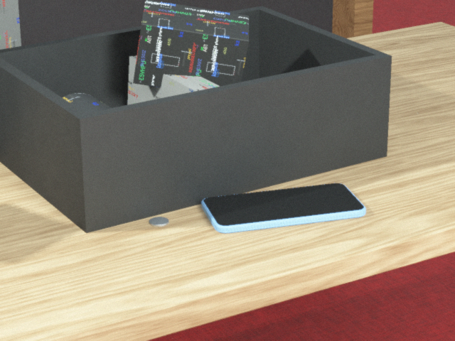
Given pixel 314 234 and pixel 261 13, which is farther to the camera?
pixel 261 13

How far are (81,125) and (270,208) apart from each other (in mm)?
214

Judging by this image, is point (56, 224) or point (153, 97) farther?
point (153, 97)

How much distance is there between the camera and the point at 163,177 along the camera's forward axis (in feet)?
3.964

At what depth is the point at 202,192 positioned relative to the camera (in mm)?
1241

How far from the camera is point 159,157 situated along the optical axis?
1.198 meters

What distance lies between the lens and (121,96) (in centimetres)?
144.1

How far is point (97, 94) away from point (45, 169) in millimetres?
206

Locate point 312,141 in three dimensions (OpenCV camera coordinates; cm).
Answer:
(9.2, -3.2, 129.8)

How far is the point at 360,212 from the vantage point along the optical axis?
120.8 cm

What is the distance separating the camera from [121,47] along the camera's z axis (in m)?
1.419

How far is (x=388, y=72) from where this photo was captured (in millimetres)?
1325

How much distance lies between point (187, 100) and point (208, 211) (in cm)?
11.4

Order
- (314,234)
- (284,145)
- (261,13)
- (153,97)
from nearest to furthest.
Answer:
1. (314,234)
2. (284,145)
3. (153,97)
4. (261,13)

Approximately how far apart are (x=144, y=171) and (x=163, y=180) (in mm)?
26

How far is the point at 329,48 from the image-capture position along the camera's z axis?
4.581 ft

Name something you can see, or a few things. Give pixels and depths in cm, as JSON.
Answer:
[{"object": "coin", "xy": [158, 222], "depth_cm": 119.9}, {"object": "phone", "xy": [281, 207], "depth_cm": 121.5}]

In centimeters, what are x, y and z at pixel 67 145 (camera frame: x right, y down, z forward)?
(-15.7, -2.4, 117.4)
